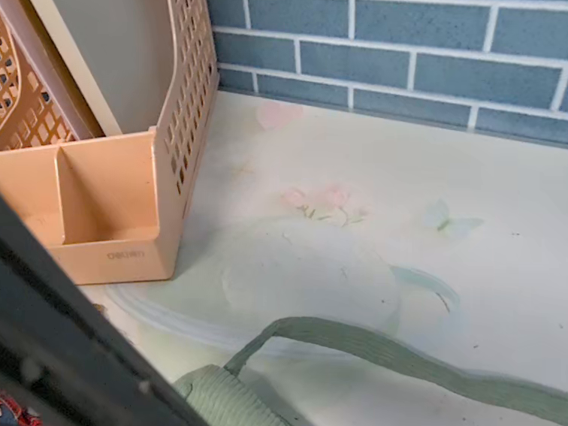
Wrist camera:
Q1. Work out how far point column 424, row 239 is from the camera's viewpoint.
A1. 42.9 cm.

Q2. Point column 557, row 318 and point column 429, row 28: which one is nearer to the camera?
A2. Point column 557, row 318.

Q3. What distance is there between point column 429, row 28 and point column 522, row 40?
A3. 7.5 cm.

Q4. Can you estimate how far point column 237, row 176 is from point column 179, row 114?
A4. 7.9 cm.

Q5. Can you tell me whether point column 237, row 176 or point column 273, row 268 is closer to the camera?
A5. Point column 273, row 268.

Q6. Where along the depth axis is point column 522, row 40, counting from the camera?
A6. 49.6 cm.

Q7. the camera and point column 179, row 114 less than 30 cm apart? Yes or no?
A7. No.

